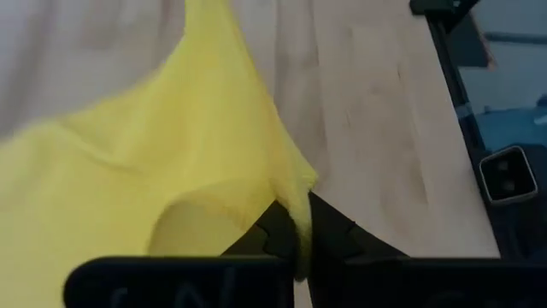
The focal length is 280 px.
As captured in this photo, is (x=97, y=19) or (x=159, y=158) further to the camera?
(x=97, y=19)

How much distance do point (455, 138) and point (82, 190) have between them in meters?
0.373

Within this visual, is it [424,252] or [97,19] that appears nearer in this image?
[424,252]

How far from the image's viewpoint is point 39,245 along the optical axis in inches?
8.68

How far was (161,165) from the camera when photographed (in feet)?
0.826

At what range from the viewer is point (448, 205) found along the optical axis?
0.267m

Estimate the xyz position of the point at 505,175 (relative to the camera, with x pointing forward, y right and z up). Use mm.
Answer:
(247, 208, -17)

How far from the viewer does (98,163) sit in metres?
0.249

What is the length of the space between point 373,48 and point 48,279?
0.395 metres

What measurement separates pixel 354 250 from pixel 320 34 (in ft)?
1.084

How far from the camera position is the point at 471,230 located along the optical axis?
0.850 ft

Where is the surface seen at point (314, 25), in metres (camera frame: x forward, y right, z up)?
(0.346, 0.048, 0.166)

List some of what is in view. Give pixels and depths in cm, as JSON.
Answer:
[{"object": "towel", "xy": [128, 171], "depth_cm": 24.8}]

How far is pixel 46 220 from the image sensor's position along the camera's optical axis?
0.228 meters

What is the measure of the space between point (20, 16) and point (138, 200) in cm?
27.0

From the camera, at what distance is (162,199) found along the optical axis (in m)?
0.242

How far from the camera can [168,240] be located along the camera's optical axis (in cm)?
23.0

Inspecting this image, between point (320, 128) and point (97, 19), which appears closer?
point (320, 128)
